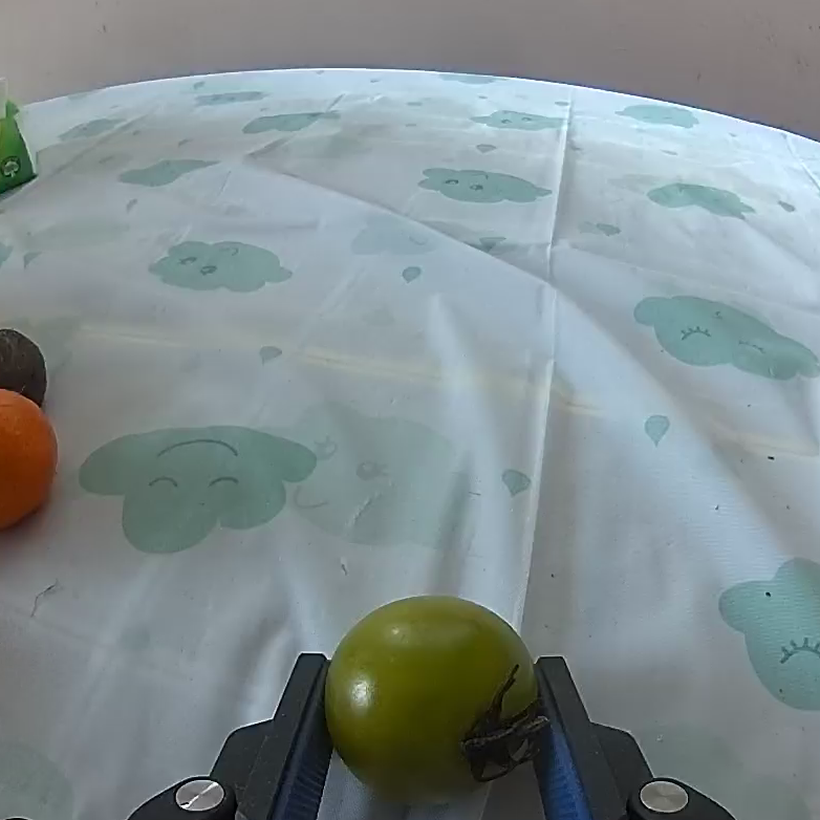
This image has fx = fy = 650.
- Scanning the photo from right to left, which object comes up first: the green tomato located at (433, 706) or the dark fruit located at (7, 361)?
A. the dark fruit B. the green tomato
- B. the green tomato
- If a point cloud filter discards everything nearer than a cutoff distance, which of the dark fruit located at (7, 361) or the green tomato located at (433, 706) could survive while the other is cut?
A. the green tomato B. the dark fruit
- B. the dark fruit
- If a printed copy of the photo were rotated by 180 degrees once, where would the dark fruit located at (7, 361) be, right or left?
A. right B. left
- A. right
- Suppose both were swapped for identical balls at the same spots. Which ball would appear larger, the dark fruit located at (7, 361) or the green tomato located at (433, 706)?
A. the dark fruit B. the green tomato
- B. the green tomato
